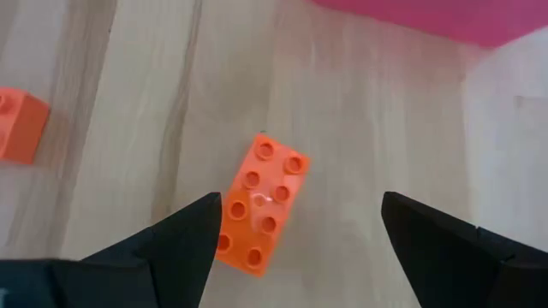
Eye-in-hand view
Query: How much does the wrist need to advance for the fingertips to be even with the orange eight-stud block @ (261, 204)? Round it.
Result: Around 0.02m forward.
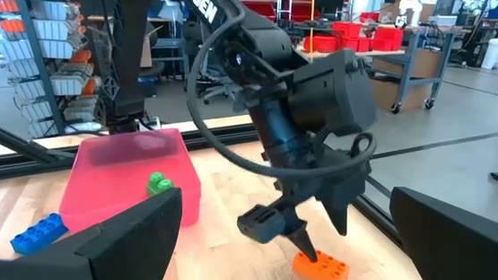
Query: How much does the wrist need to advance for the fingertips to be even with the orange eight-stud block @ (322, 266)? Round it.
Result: Around 0.18m forward.
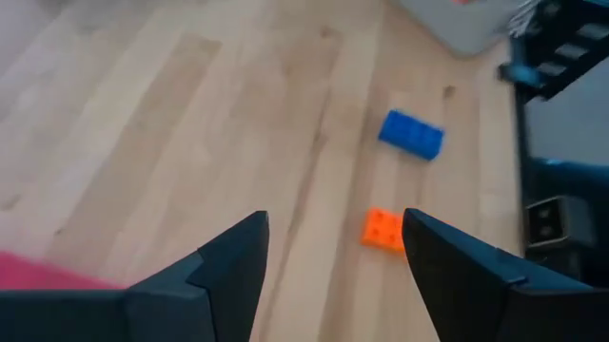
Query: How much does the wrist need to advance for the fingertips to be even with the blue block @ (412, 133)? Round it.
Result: Around 0.22m forward.
